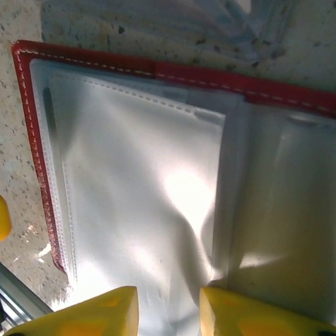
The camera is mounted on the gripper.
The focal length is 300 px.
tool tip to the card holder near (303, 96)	0.068 m
